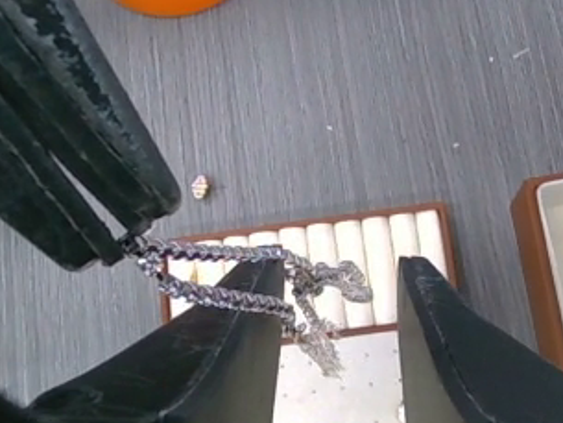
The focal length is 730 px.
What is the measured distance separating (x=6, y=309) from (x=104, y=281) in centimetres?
5.9

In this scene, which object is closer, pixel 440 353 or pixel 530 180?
pixel 440 353

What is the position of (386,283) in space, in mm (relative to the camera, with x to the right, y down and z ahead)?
(55, 37, 373)

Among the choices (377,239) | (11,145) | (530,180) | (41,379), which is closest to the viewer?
(11,145)

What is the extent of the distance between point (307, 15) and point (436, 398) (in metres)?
0.378

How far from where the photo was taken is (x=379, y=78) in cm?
41.7

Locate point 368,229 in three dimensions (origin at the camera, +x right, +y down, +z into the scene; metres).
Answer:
(0.046, 0.010, 0.379)

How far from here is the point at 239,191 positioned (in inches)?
16.46

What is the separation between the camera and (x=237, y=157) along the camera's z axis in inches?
16.64

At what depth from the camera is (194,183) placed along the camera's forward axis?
418mm

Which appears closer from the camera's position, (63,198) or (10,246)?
(63,198)

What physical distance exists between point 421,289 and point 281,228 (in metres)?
0.270

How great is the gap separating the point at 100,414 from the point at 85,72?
0.033 meters

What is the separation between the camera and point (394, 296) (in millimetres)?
379

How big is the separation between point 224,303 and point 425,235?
27.3 cm

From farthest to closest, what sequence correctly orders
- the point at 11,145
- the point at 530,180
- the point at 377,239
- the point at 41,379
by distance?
the point at 41,379, the point at 377,239, the point at 530,180, the point at 11,145

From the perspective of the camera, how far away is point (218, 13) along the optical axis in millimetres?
444

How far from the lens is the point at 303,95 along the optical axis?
423 millimetres

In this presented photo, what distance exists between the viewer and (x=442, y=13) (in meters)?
0.418

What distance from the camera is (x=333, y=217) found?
383mm

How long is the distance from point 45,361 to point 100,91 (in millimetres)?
378

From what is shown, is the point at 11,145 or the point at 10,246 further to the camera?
the point at 10,246

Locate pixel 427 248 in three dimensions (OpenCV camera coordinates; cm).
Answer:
(7.6, 1.9, 37.2)
